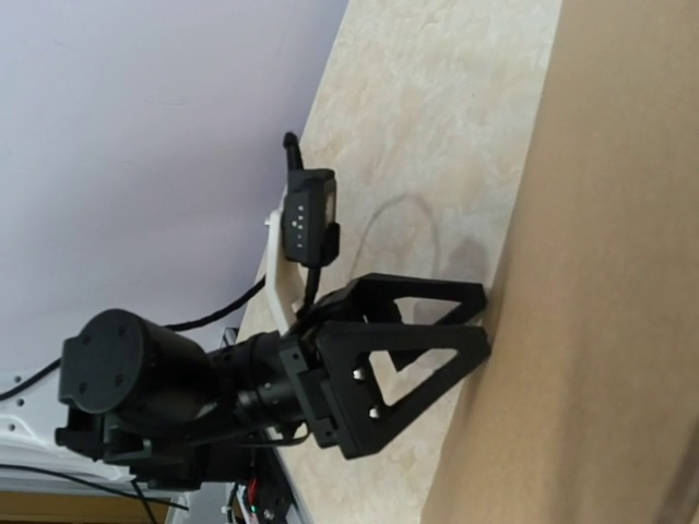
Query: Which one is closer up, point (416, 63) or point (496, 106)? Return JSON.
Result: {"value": "point (496, 106)"}
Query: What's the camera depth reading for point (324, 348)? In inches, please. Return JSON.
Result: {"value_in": 10.1}
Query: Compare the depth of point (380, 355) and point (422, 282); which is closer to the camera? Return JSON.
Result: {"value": "point (422, 282)"}
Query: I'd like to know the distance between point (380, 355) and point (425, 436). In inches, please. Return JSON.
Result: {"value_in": 3.3}
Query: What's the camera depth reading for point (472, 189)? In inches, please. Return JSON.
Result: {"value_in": 14.9}
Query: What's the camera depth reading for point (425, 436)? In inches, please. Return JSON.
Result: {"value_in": 14.9}
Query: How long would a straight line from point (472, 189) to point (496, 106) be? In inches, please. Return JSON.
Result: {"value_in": 2.4}
